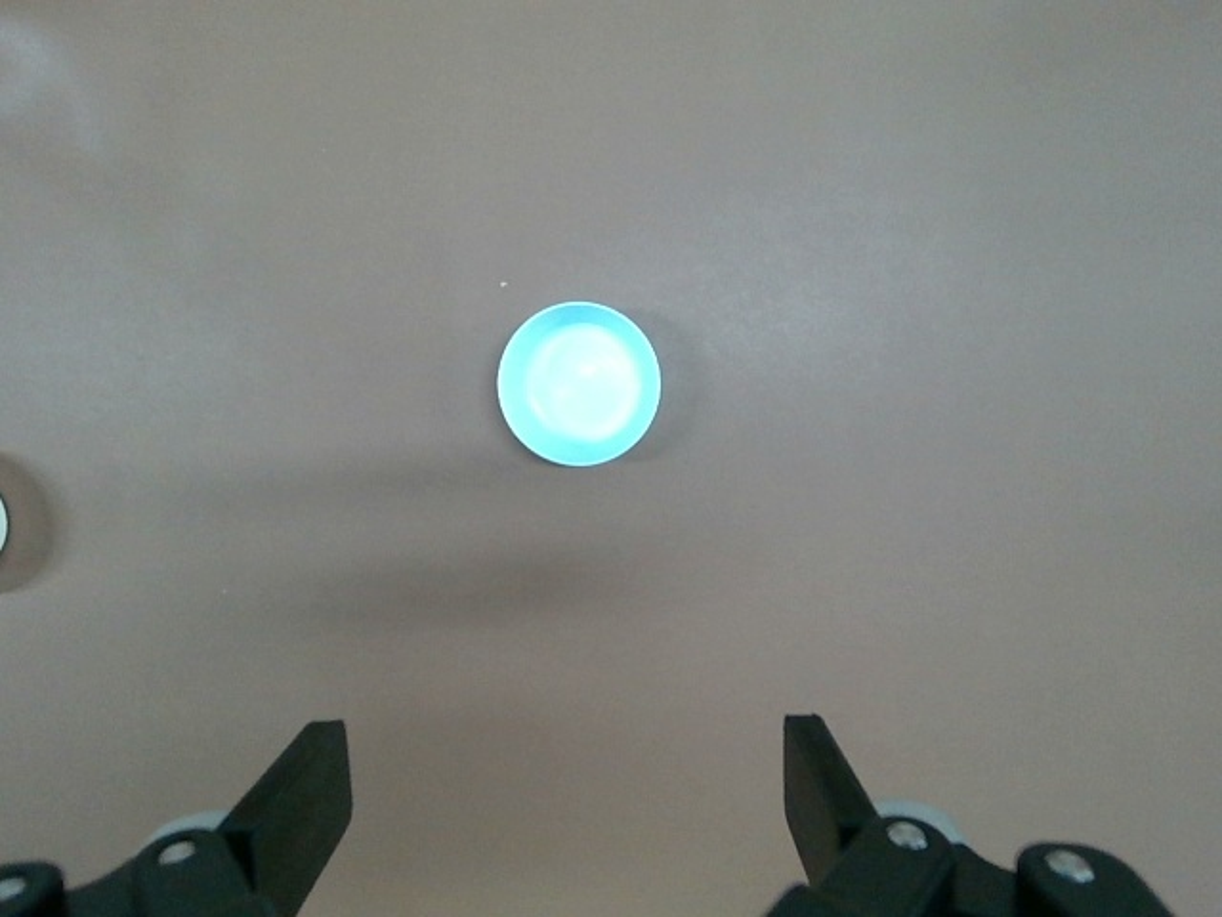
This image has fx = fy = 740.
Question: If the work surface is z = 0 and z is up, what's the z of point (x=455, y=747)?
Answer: ~0.0 in

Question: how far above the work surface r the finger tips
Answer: ~17.0 in

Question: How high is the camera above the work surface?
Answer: ~23.1 in

